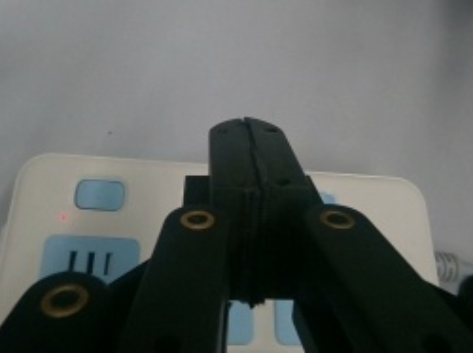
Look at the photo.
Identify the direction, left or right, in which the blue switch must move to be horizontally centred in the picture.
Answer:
Right
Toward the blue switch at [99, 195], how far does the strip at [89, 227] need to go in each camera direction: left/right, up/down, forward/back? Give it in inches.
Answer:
Right: 0.1 in, up: 0.4 in and forward: 0.2 in
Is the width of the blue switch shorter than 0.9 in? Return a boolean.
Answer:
True
